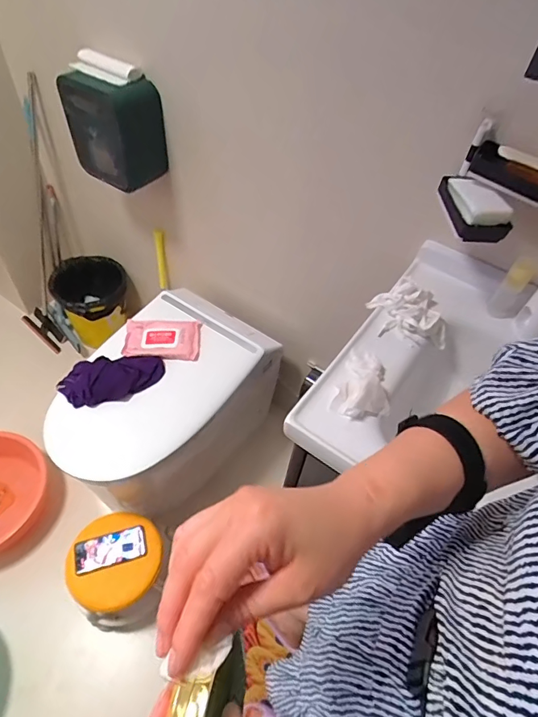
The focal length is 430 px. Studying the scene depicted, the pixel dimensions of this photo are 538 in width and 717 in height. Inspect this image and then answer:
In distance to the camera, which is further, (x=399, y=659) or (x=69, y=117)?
(x=69, y=117)

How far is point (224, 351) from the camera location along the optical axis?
1.174 meters

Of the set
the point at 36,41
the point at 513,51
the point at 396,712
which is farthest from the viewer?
the point at 36,41

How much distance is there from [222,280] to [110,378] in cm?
54.8

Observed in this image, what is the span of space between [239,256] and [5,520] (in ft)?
3.525

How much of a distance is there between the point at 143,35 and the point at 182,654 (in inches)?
48.44

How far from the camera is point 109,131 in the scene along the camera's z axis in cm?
103.8

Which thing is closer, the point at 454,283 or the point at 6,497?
the point at 454,283

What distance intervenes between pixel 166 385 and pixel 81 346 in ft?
2.805

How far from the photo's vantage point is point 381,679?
34.0 cm

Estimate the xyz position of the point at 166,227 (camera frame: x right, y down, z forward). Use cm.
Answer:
(-33.4, -42.7, 140.8)

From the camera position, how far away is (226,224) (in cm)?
129.4

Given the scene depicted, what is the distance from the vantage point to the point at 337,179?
1031mm

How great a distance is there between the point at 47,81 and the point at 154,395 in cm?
103.0

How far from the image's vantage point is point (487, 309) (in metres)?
0.788

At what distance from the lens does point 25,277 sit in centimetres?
179.8

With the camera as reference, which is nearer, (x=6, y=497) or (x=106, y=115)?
(x=106, y=115)

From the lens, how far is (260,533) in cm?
23.3

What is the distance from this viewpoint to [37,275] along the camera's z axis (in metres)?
1.808

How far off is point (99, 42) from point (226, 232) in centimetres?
57.7

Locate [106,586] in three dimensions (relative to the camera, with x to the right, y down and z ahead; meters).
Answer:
(-0.397, 0.556, 1.051)

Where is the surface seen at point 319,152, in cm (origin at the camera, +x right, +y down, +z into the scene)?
(10.9, -44.3, 92.8)

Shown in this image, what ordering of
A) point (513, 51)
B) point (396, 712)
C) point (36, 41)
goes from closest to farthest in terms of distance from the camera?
point (396, 712)
point (513, 51)
point (36, 41)
